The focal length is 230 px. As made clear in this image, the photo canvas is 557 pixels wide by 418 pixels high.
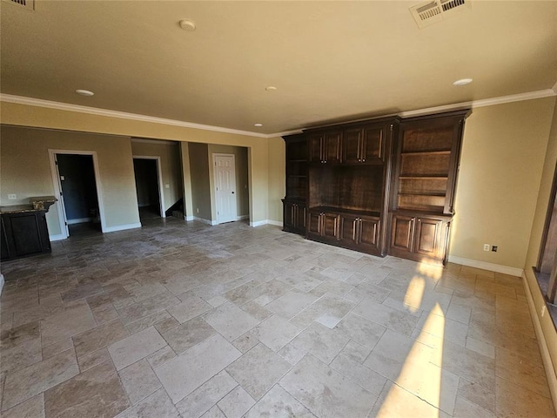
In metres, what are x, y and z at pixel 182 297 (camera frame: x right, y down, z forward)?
(-1.22, 1.12, 2.94)

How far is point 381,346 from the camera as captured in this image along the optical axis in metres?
2.13

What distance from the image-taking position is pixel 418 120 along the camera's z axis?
12.8ft

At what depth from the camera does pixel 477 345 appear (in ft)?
7.02

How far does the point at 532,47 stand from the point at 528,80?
3.38ft

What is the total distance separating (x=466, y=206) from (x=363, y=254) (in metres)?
1.83

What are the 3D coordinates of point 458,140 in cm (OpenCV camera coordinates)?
(278, -106, 360)

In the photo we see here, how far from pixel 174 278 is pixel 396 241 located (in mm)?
3816

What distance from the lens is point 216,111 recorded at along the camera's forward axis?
4.02 metres

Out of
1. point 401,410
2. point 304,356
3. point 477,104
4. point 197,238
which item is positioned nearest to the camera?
point 401,410

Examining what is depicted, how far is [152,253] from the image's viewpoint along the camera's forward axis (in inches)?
175

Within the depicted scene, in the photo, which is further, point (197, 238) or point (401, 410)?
point (197, 238)

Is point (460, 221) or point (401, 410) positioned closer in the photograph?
point (401, 410)

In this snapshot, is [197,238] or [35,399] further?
[197,238]

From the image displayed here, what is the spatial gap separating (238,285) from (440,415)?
2397mm

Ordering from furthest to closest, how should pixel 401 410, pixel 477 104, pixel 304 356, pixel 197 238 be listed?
pixel 197 238, pixel 477 104, pixel 304 356, pixel 401 410

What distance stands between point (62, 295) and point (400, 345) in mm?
3980

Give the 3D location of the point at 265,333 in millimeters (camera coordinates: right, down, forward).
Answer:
(-125, 1230, 2307)

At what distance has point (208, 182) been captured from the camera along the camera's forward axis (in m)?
6.68

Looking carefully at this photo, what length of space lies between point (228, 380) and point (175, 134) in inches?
180

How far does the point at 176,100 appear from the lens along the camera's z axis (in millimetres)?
3439

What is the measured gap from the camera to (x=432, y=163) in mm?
4027

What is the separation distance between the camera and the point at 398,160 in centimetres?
422
